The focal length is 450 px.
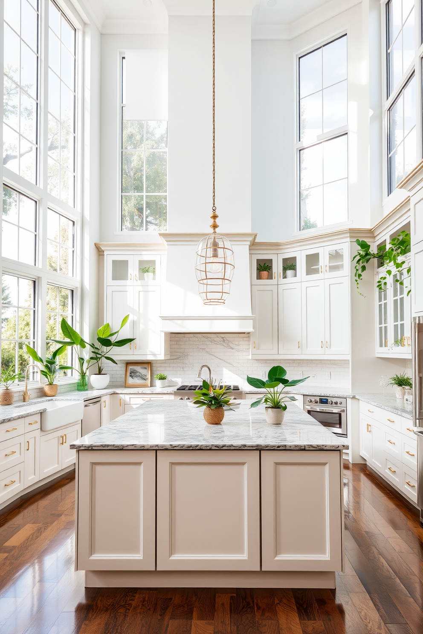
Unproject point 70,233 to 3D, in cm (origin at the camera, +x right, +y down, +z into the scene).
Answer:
(-203, -120, 638)

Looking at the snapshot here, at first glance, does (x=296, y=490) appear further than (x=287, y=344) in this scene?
No

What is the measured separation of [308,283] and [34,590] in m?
4.81

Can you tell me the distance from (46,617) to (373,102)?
258 inches

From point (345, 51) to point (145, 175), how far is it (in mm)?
3501

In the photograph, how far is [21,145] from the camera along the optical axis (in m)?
5.09

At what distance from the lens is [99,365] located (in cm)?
653

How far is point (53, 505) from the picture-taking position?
412 cm

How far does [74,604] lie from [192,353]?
4.53 meters

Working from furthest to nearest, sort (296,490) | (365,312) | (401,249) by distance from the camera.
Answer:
1. (365,312)
2. (401,249)
3. (296,490)

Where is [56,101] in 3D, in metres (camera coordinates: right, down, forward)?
(-2.07, -2.89, 5.97)

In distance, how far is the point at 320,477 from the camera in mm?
2568

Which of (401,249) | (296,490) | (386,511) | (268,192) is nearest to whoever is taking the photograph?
(296,490)

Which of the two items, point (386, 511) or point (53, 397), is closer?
point (386, 511)

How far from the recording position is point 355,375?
18.8 ft

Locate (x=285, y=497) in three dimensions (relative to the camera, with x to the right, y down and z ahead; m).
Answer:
(0.43, 1.05, 2.58)

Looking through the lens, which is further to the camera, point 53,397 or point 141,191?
point 141,191

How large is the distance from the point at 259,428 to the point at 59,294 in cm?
407

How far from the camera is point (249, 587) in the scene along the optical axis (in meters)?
2.62

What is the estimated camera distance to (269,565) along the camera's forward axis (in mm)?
2547

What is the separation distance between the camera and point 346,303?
5848 mm

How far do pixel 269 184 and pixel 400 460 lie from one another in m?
4.54

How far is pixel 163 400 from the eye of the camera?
4504mm
